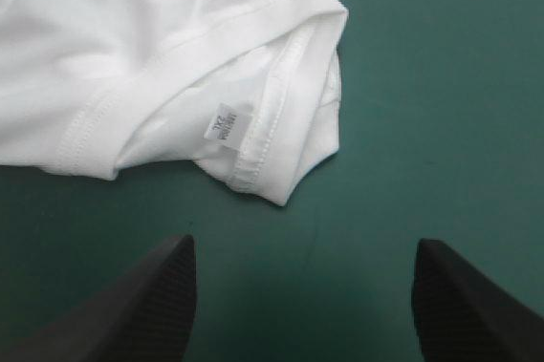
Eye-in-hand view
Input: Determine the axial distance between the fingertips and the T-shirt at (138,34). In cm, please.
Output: ~13.0 centimeters
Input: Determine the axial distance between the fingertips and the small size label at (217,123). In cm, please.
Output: ~7.4 centimeters
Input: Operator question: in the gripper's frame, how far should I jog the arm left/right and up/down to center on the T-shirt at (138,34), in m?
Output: left 0.079 meters, up 0.043 meters
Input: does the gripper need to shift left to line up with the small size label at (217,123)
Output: yes
